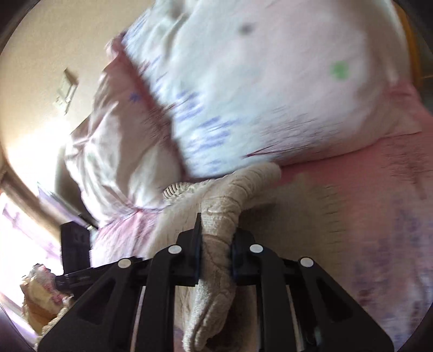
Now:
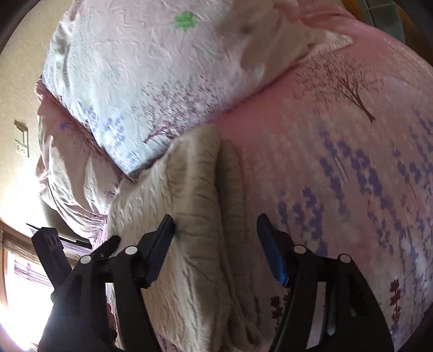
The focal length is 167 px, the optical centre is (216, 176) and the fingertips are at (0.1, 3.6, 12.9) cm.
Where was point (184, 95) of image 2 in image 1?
[312, 133]
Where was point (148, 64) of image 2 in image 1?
[298, 88]
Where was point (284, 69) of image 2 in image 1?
[376, 139]
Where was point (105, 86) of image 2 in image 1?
[235, 81]
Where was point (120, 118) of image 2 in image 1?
[235, 121]
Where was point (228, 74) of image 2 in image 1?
[350, 130]
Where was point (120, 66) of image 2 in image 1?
[266, 72]
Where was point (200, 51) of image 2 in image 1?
[343, 103]
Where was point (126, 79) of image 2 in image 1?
[266, 88]
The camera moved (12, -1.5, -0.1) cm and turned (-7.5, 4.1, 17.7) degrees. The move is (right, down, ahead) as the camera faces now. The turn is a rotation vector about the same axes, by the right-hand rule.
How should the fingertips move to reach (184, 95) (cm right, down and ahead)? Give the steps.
Match in image 1: (312, 133)
Lens distortion: too large to triangulate
Depth by eye: about 17.6 cm
Right of the camera: about -3.8 cm
Down from the camera: about -9.5 cm
Offset = (right, down, depth) - fingertips = (-3.8, -9.5, 17.6) - (0.1, 3.6, 12.9) = (-3.9, -13.1, 4.7) cm
If I closed now, would that point be between the fingertips? no
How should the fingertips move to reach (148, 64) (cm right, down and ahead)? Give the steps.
Match in image 1: (298, 88)
Lens distortion: too large to triangulate
Depth by eye: about 14.3 cm
Right of the camera: about -7.5 cm
Down from the camera: about -12.4 cm
Offset = (right, down, depth) - fingertips = (-7.5, -12.4, 14.3) - (0.1, 3.6, 12.9) = (-7.6, -16.0, 1.4) cm
If I closed now, would that point be between the fingertips? no
